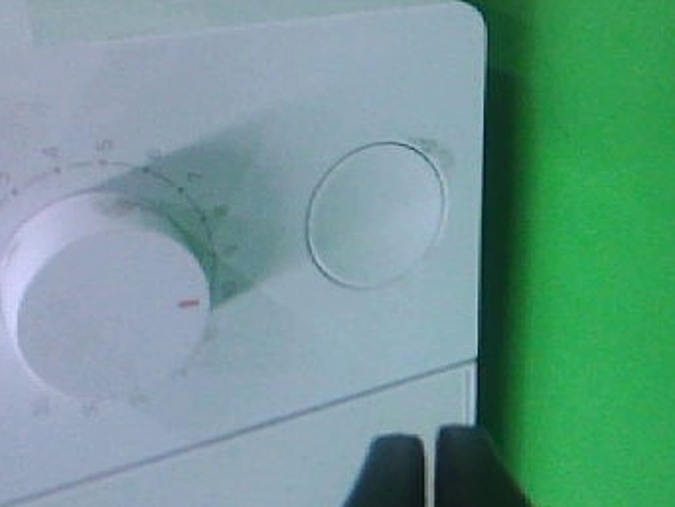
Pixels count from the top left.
### The plain round button at column 379, row 217 is how far from the camera, in cm? Roughly is fine.
22 cm

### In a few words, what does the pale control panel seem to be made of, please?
Smooth plastic, it seems

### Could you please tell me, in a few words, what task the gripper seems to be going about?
Possibly operating the appliance's controls

### What is the direct line distance between the plain round button at column 379, row 217 and pixel column 464, row 42, in cm? Roughly is fine.
4 cm

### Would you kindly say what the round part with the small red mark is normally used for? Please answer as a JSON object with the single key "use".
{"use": "turning to choose a setting"}

